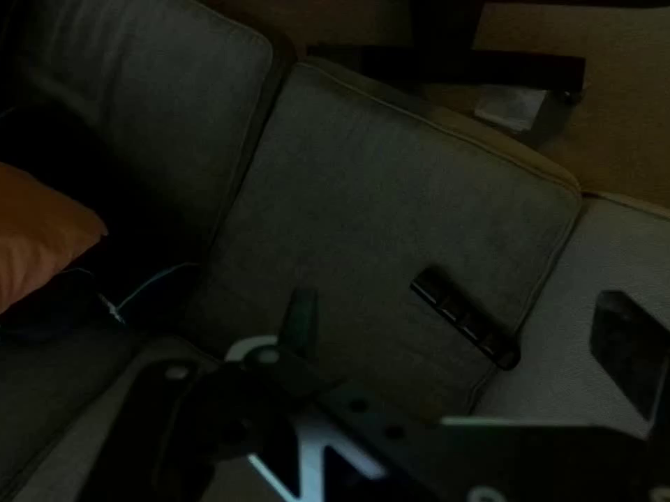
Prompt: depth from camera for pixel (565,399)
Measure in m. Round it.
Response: 0.71

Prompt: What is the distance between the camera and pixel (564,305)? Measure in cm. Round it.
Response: 78

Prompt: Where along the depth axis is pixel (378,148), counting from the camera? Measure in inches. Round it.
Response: 34

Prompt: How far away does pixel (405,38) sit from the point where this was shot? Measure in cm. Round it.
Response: 116

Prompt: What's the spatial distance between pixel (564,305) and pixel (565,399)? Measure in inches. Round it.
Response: 6

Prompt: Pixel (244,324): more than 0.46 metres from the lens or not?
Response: Yes.

